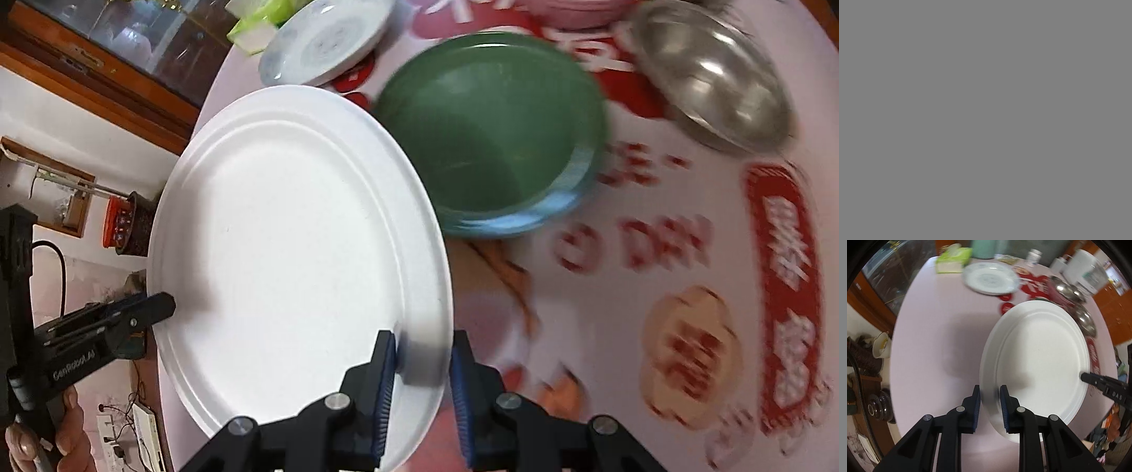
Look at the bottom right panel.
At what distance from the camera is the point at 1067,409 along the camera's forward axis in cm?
13.9

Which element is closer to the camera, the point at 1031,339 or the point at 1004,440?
the point at 1031,339

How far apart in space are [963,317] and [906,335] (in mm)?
149

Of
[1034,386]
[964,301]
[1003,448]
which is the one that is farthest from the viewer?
[964,301]

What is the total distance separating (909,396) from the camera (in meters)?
0.179

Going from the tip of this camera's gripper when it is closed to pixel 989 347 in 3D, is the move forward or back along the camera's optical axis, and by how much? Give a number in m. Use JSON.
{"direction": "back", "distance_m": 0.020}

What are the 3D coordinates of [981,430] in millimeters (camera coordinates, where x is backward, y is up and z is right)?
(-189, -140, -14)

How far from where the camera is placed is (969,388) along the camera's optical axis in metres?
0.204

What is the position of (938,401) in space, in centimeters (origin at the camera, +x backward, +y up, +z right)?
(-18.9, -7.9, -9.8)

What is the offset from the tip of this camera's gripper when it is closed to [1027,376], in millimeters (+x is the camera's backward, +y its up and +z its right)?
(-4, 15, 51)

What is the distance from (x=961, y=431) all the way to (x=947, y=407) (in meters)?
0.144

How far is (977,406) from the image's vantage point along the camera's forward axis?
8.9 centimetres

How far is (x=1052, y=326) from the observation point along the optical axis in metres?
0.133

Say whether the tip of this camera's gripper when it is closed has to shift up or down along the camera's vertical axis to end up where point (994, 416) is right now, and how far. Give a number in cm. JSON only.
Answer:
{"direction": "down", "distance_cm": 2.7}

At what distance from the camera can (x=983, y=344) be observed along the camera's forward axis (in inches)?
8.93

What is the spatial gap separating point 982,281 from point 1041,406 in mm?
345

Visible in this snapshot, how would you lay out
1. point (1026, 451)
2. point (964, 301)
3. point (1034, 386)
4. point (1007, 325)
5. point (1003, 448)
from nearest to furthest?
point (1026, 451), point (1007, 325), point (1034, 386), point (1003, 448), point (964, 301)

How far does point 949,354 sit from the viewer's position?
211mm

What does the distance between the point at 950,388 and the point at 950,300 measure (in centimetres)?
21.2

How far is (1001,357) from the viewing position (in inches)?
4.73

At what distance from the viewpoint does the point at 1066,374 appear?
147 millimetres

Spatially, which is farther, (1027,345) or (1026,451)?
(1027,345)

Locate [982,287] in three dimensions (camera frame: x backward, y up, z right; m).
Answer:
(-0.258, 0.208, -0.017)

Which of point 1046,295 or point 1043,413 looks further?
point 1046,295

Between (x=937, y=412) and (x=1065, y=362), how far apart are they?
0.250 meters

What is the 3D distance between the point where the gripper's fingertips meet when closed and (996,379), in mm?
22

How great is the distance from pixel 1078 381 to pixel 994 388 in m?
0.165
